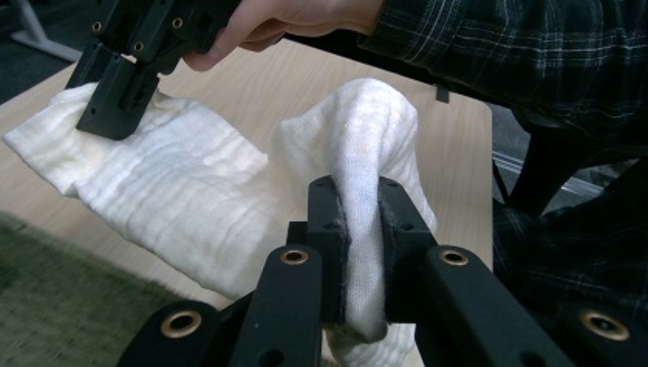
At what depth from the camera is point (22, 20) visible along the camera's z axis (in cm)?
138.2

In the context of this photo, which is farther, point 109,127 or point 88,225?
point 88,225

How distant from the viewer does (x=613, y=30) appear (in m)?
0.218

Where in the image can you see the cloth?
(189, 206)

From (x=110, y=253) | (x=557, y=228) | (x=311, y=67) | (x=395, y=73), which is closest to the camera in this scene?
(x=110, y=253)

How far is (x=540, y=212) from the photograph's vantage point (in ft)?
2.112

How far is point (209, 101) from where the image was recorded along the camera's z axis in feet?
1.514

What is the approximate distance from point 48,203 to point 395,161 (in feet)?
1.193

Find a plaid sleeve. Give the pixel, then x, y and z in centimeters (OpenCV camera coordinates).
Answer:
[521,50], at (12.9, -8.6, 21.7)

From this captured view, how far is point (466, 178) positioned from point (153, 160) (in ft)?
1.266

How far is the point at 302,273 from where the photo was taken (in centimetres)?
6.6

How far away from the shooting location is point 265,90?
49.7 cm

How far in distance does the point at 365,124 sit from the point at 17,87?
69.03 inches

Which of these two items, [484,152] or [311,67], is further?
[311,67]

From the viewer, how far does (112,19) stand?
0.163 metres

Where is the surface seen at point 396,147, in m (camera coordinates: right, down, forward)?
(0.026, -0.013, 0.119)

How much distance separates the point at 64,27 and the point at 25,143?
1.999 meters

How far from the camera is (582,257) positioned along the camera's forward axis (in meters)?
0.382

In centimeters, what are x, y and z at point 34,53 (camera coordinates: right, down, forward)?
(-126.5, -56.9, 145.6)
